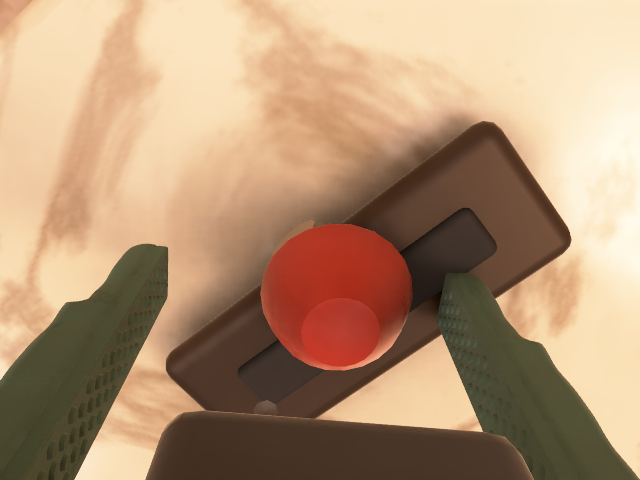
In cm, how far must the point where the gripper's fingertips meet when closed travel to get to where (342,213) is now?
2.8

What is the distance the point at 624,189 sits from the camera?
181 millimetres

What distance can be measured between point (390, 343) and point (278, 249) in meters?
0.041

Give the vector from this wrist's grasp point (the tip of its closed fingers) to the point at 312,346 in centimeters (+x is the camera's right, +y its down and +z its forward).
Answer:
(0.2, 1.4, -2.4)

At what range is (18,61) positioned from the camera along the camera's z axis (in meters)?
0.163

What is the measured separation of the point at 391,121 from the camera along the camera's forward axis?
17.2 cm

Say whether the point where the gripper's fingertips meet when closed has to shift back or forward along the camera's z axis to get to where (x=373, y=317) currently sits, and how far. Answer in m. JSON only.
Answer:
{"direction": "back", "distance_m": 0.027}

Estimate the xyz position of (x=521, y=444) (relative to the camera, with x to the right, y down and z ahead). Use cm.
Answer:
(3.7, 3.8, 10.5)

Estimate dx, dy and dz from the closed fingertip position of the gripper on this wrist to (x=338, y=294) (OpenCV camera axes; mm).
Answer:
(9, 0, -28)

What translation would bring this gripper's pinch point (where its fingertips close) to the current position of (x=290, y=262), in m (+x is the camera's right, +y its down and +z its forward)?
(-0.004, -0.007, -0.018)

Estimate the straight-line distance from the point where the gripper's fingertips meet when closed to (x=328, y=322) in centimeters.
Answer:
2.9

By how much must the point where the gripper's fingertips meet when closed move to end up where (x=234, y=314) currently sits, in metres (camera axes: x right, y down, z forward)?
(-0.023, 0.010, 0.009)

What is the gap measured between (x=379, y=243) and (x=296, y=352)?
3.7 centimetres

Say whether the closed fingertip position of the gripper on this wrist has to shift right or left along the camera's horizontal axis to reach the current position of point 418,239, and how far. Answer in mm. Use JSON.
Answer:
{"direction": "right", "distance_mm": 33}

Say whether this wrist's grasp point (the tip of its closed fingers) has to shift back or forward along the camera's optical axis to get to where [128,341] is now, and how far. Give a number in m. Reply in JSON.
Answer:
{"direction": "back", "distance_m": 0.039}

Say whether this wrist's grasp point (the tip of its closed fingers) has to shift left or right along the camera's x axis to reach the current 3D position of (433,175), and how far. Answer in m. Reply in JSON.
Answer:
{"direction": "right", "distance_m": 0.036}

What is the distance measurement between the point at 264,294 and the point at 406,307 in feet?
0.129

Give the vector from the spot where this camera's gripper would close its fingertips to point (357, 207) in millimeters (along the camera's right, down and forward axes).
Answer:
(16, -24, 13)

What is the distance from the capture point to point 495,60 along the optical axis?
0.545 ft

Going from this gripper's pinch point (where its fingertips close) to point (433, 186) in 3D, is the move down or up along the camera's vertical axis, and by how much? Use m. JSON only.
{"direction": "up", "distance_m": 0.029}
